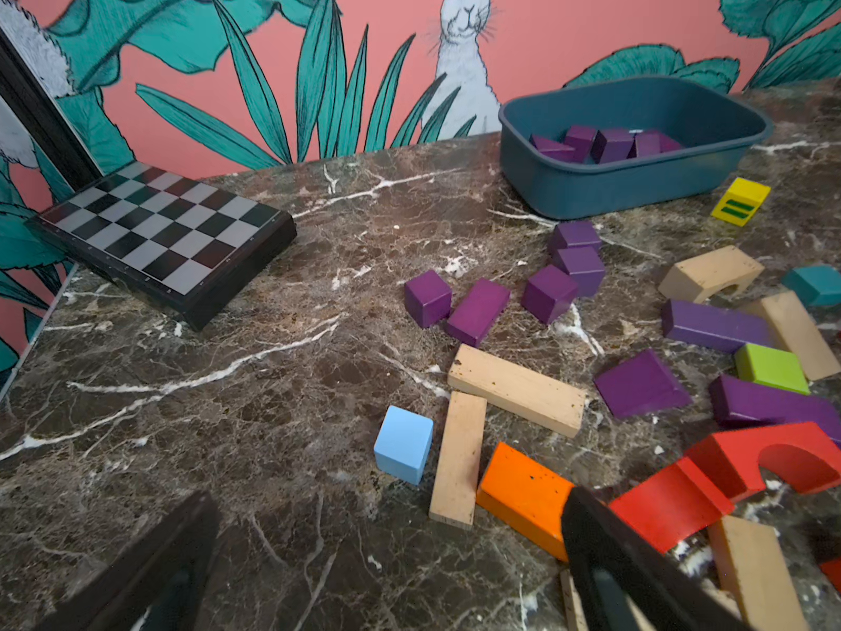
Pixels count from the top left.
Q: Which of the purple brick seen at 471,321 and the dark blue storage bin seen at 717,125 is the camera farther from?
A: dark blue storage bin
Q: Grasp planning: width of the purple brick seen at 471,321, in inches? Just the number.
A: 1.2
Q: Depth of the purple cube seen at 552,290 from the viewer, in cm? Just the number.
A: 27.7
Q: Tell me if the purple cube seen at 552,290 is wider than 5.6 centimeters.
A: no
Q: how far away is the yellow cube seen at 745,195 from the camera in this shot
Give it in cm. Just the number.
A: 33.7
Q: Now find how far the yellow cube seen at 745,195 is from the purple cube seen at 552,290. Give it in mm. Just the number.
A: 238
